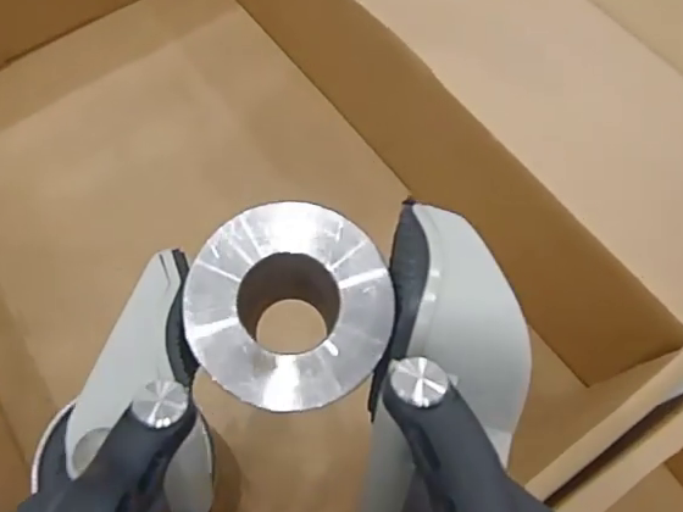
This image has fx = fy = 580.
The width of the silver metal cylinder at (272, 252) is 3.8 cm.
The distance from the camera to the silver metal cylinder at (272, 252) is 11.0 cm.
